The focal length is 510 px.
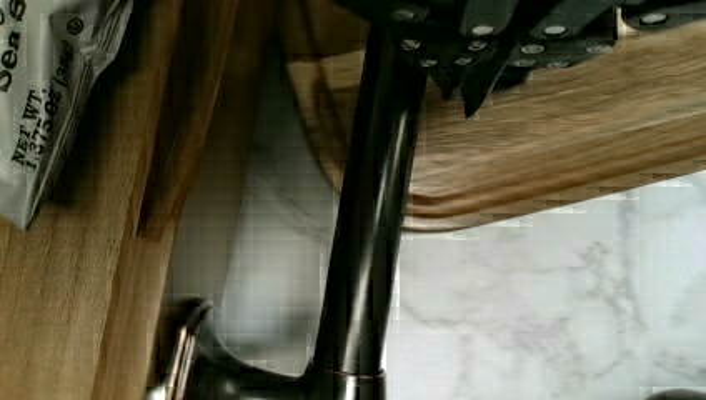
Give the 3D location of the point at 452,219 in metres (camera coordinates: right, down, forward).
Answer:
(0.041, 0.011, 0.231)

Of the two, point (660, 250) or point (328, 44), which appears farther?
point (660, 250)

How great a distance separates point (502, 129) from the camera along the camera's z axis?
0.774 feet

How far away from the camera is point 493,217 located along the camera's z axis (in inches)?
9.19

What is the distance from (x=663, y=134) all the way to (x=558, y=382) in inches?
5.01

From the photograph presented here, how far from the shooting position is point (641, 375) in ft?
0.814

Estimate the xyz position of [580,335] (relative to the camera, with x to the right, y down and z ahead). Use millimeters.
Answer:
(105, 68, 247)

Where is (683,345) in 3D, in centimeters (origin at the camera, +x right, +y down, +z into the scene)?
(15.8, 7.4, 25.1)

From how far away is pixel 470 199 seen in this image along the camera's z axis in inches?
9.15

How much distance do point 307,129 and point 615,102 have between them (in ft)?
0.475

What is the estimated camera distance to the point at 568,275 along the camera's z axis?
24.8 centimetres

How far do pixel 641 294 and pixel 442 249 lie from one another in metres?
0.101

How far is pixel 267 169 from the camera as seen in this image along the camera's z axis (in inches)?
9.46

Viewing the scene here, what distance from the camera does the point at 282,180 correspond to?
0.789ft

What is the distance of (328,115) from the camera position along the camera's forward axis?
22.9 centimetres

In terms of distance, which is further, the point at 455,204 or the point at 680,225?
the point at 680,225

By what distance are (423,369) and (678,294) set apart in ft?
0.431

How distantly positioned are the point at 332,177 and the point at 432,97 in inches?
2.30

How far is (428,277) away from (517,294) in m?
0.043

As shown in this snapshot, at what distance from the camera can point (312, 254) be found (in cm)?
23.9
